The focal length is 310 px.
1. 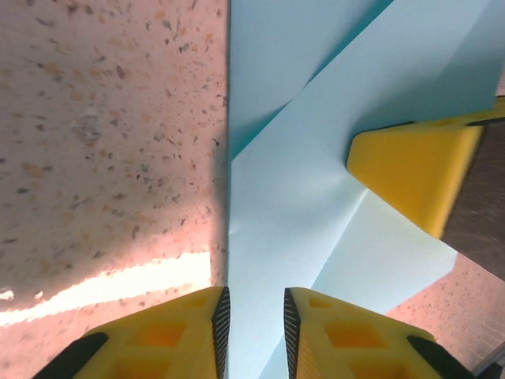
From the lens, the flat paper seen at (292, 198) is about 137 mm away.
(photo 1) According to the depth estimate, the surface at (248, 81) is 115 mm from the camera.
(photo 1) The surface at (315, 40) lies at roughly 120 mm from the camera.
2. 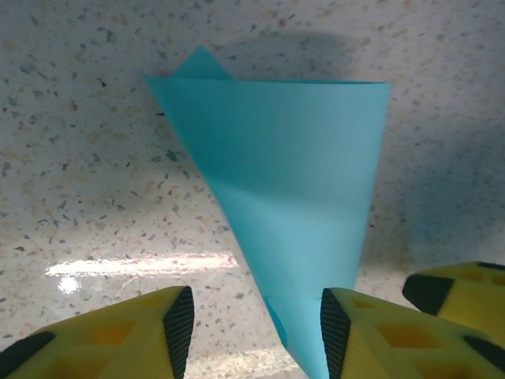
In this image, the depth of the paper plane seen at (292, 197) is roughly 138 mm.
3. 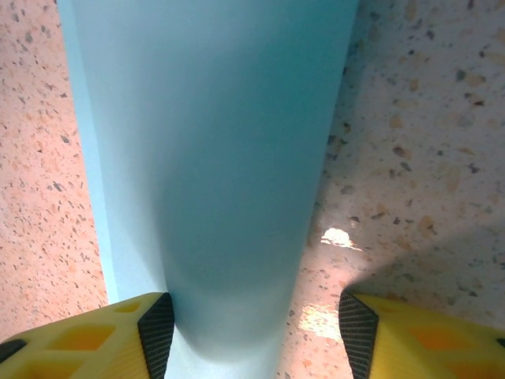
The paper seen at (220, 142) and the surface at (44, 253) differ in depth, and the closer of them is the paper seen at (220, 142).
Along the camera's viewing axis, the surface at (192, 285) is 111 mm out.
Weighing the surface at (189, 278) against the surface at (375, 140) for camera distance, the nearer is the surface at (375, 140).
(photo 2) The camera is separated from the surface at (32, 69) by 97 mm.
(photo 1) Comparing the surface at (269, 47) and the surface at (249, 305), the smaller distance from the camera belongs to the surface at (269, 47).
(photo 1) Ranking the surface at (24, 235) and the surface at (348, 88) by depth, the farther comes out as the surface at (348, 88).
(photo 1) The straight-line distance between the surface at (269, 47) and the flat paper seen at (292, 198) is 63 mm.
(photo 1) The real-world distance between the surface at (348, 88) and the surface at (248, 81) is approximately 44 mm.
